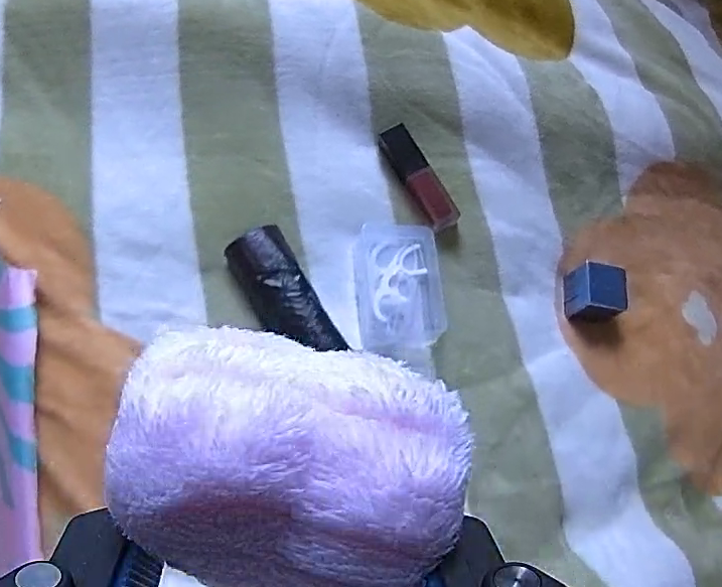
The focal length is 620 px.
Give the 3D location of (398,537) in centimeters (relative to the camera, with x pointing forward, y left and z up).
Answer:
(7.4, -0.5, -3.1)

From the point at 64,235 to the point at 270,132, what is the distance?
0.540 ft

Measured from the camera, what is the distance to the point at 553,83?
1.631 feet

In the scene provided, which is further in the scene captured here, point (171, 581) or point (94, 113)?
point (94, 113)

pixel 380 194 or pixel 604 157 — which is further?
pixel 604 157

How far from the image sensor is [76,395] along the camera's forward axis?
0.333 meters

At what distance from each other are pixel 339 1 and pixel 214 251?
236mm

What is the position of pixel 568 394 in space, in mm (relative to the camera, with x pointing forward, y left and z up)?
(429, -152, -71)

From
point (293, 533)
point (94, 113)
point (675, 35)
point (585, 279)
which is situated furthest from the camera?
point (675, 35)

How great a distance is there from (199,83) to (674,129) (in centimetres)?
41.3

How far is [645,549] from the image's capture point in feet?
1.220

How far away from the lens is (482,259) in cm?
45.3

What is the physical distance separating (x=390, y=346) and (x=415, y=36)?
0.831 feet

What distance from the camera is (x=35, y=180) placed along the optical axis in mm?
378

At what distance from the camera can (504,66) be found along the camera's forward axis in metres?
0.491

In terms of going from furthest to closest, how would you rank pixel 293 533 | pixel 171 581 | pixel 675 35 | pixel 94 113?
pixel 675 35 → pixel 94 113 → pixel 171 581 → pixel 293 533

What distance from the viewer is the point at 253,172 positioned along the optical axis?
0.427 m

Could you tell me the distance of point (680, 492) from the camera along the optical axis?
407 millimetres

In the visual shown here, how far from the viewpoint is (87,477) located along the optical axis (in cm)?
31.4

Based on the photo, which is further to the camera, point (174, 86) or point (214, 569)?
point (174, 86)

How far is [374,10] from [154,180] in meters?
0.229

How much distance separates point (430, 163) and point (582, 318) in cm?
16.7

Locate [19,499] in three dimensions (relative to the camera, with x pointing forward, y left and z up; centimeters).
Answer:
(28.0, 17.9, -11.1)
